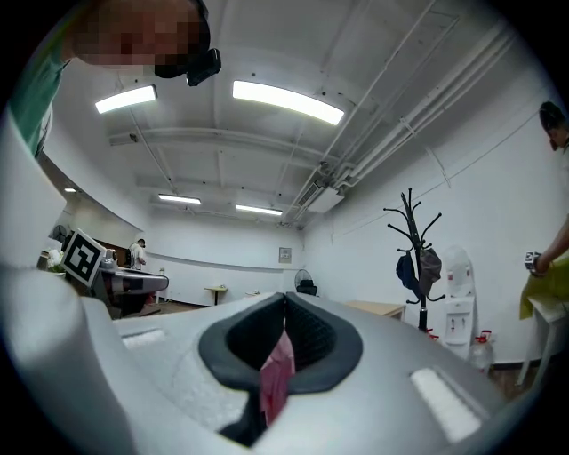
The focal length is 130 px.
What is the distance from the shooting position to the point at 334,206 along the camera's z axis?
3.501 metres

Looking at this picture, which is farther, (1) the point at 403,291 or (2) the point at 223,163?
(2) the point at 223,163

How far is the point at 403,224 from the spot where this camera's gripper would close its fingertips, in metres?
2.314

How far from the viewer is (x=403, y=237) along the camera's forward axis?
5.234 feet

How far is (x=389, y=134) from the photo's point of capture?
1.268 metres

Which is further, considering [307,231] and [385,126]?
[307,231]

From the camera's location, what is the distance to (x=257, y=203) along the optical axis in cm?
407.7

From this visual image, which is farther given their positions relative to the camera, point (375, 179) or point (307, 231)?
point (307, 231)

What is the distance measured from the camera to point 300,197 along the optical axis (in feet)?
11.558

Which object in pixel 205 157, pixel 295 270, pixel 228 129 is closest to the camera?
pixel 228 129

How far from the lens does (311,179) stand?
10.264ft

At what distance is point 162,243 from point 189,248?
1.067 meters

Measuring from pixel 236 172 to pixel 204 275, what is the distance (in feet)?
11.020

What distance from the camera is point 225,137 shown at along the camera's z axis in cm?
221.2

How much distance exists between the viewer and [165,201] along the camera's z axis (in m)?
3.701

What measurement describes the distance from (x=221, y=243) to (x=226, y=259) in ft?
1.765

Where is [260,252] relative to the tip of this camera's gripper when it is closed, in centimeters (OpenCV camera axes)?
(-91.3, 89.5, 450.8)

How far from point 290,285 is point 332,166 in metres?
3.997

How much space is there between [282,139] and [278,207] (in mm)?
2124

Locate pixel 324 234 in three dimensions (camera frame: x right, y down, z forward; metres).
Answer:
(1.113, 0.242, 3.853)

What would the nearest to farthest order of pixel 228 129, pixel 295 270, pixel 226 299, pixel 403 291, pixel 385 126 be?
pixel 403 291 → pixel 385 126 → pixel 228 129 → pixel 226 299 → pixel 295 270

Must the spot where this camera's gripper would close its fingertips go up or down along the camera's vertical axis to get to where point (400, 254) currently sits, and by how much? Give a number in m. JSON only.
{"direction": "down", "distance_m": 0.367}

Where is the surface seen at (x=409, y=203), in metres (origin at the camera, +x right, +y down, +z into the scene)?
(0.826, -0.148, 0.706)

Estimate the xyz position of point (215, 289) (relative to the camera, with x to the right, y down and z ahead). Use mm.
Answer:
(-2125, 1909, 3547)

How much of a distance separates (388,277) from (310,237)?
3.074 m

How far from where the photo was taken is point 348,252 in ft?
8.900

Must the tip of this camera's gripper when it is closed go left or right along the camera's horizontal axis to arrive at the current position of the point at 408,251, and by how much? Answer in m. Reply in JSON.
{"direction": "right", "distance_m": 0.820}
